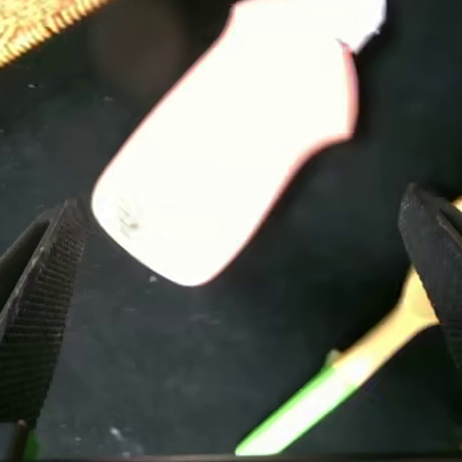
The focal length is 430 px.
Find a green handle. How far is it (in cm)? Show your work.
Pixel: (328, 389)
Edges: (283, 406), (305, 431)
Apparent size = √((305 - 283)² + (431 - 406)²) = 33 px
Real size ≈ 1.4 cm
Depth = focal length × real size / apparent size = 430 × 1.4 / 33 = 18.2 cm
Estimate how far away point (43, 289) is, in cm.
9.2
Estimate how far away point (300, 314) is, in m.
0.18
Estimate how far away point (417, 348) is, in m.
0.18
